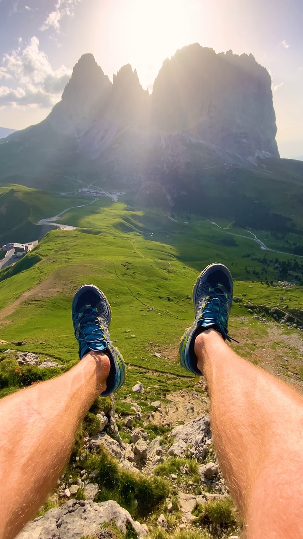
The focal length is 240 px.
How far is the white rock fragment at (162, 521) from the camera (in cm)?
535.5
